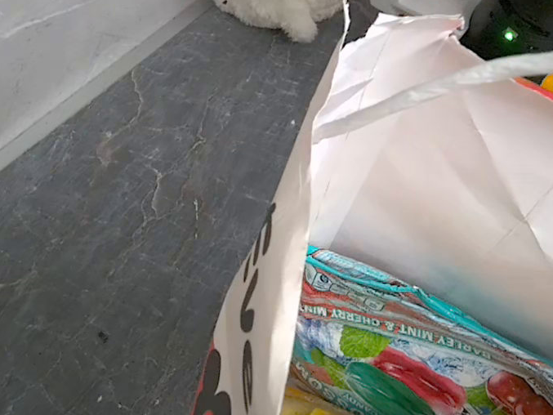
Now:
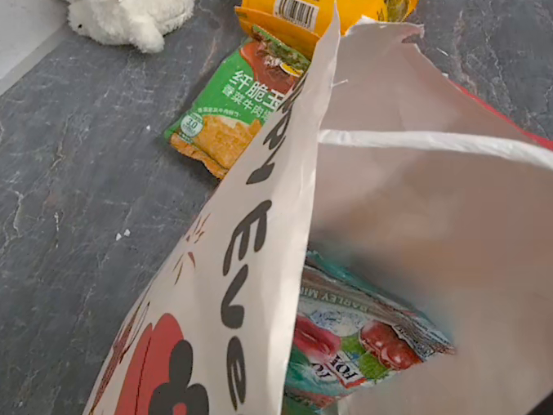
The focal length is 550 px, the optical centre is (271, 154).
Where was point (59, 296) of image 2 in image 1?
[197, 291]
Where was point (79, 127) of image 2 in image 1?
[220, 110]
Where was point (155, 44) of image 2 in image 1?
[308, 33]
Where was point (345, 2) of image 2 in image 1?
hidden
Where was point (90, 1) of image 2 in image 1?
out of view
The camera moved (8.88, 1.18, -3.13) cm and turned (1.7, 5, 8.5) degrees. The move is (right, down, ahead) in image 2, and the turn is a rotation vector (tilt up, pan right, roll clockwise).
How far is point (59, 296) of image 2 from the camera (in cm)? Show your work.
Same point in image 1: (197, 291)
Lens distortion: small, but non-square pixels can throw off triangulation
Depth by eye ~ 41.6 cm
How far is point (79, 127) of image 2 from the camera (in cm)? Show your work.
Same point in image 1: (220, 110)
Lens distortion: small
Without the rotation = (220, 110) rotated by (-1.7, -5, -8.5) degrees = (167, 138)
Shift in x = 167 - 79 = 88 px
Pixels from centre = 167 - 271 = -104 px
Depth = (focal length * move right - pixels from centre * move ahead) / shift = (550 * 8.88 - (-104) * (-3.13)) / 88 = (4884 - 325.52) / 88 = 4558.48 / 88 = 51.8 cm
